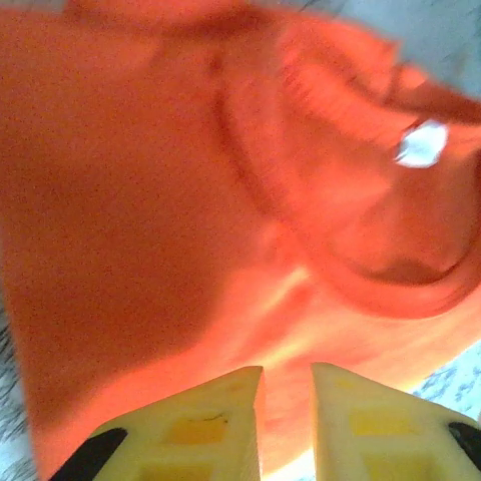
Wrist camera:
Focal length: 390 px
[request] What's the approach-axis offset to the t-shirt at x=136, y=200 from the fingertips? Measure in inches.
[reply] ~0.9 in
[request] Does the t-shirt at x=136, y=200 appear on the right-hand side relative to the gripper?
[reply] no
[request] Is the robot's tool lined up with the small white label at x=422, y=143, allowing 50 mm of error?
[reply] no
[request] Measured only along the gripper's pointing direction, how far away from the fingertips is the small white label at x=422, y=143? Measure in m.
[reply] ~0.090 m
